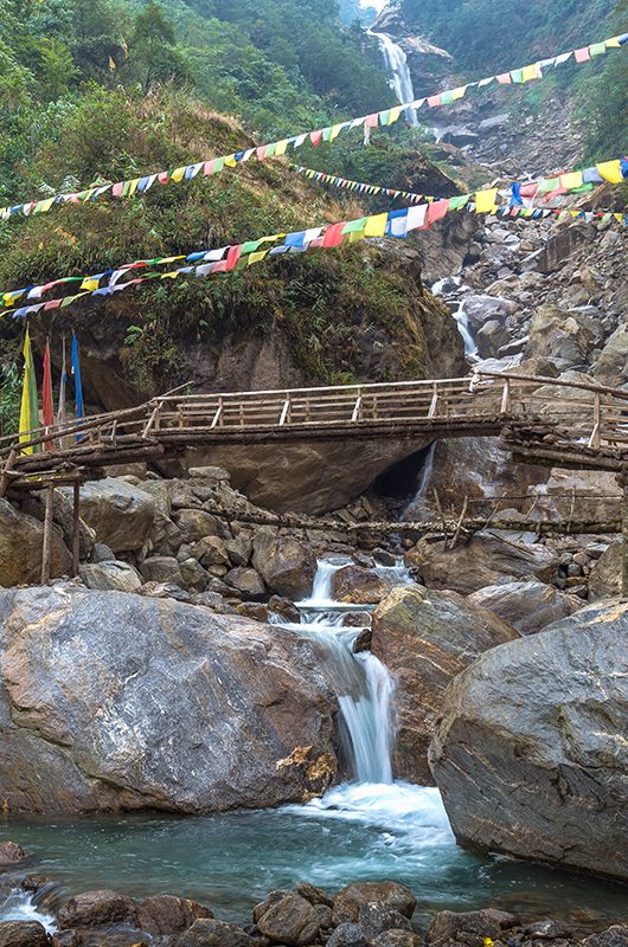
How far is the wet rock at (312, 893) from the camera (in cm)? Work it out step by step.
Opposite edges: (299, 883), (332, 908)
Physical size ≈ 32.5 cm
Size in the image = sqrt((332 - 299)^2 + (908 - 883)^2) = 41 px
Focal length ≈ 850 px
Depth = focal length * physical size / size in the image = 850 * 32.5 / 41 = 673.8 cm
